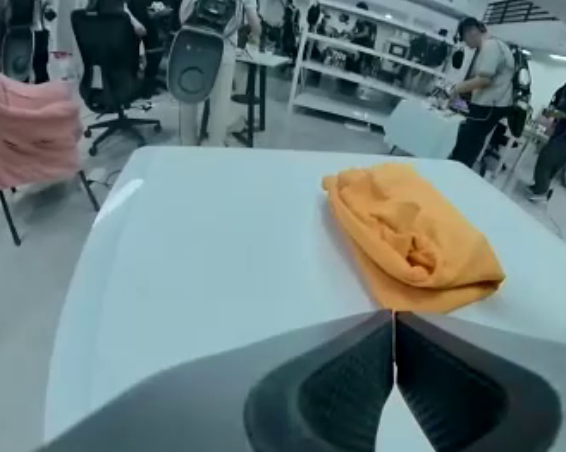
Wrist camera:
Question: Distance of the surface at (270, 229) from the lens (metres)? Roughly is fine.
Answer: Close to 0.3 m.

Question: Could you estimate how far the surface at (341, 74) is from the camera (metres)? Roughly is fine.
Answer: I'd estimate 2.8 m.

Question: am i right that the surface at (326, 299) is further from camera than the surface at (233, 43)
Answer yes or no.
Answer: No.

Question: Checking: how far is the surface at (477, 85) from my camera right now (metres)? Roughly is fine.
Answer: The surface at (477, 85) sits about 1.5 m away.

Question: ok so the surface at (480, 256) and the surface at (393, 55), which one is further away from the camera in this shot
Answer: My answer is the surface at (393, 55).

